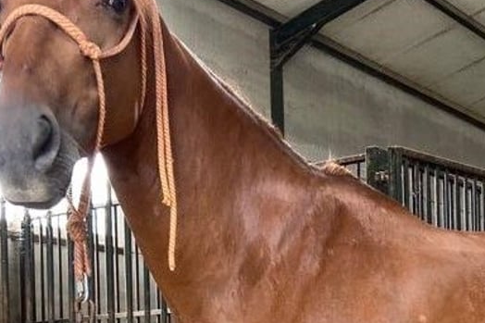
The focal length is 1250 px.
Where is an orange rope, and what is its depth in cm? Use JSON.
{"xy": [159, 110], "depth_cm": 258.5}
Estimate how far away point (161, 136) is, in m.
2.59
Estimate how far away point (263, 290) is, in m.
2.60
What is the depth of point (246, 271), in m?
2.63
